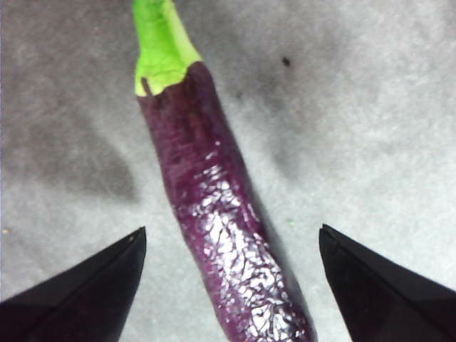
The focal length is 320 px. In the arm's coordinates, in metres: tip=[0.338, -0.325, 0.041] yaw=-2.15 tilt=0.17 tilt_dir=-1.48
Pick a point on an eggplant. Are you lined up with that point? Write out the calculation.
Eggplant: at (216, 214)
Where the gripper would land: (233, 236)
Offset right in the picture ≈ -0.007 m
Offset up in the picture ≈ 0.012 m
Picture right, in the arm's axes = (cos(yaw), sin(yaw)) = (cos(-2.15), sin(-2.15)) = (-0.547, -0.837)
Picture up, in the arm's axes = (-sin(yaw), cos(yaw)) = (0.837, -0.547)
Move = offset right × picture right + offset up × picture up = -0.007 × (-0.547, -0.837) + 0.012 × (0.837, -0.547) = (0.014, -0.001) m
Target = tip + move = (0.338, -0.325) + (0.014, -0.001) = (0.352, -0.326) m
Distance to move = √(0.014² + (-0.001)²) = 0.014 m
Lined up (within 0.02 m)? 0.014 < 0.02, so yes
